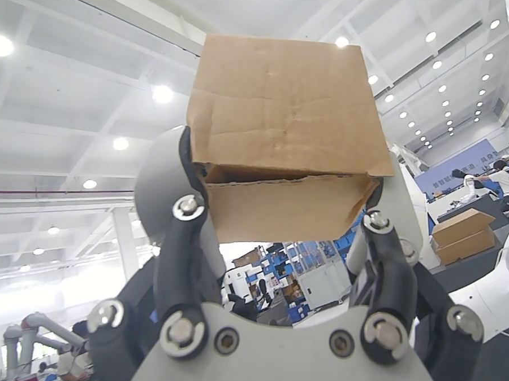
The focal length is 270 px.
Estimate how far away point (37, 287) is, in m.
6.381
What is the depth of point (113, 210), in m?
7.589
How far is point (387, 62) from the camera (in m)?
7.569
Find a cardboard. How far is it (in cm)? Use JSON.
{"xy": [288, 140], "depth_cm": 10.6}
